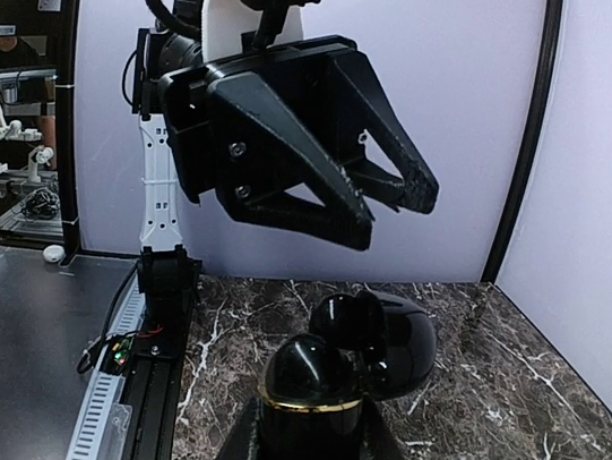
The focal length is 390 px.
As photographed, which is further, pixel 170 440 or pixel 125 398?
pixel 125 398

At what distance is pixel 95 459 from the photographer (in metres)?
0.35

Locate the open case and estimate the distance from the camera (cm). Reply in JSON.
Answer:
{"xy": [324, 384], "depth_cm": 7.4}

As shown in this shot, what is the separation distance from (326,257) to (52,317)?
0.58 m

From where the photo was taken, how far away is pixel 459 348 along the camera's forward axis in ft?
2.15

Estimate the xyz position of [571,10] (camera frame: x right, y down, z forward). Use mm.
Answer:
(609, -492, 640)

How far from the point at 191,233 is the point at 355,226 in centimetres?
71.0

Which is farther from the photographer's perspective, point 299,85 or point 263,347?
point 263,347

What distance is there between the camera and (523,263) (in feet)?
2.77

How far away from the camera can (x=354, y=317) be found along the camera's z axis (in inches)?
3.96

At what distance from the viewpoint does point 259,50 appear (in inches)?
6.59

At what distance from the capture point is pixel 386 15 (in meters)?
0.67

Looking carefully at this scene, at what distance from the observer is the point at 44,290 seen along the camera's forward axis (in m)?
0.62

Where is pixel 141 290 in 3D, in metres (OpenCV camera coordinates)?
(-0.243, 0.091, 0.538)

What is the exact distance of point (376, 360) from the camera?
0.08m

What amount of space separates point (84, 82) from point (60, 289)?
1.315ft

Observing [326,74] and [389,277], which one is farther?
[389,277]

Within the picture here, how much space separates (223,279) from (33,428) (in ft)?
1.56
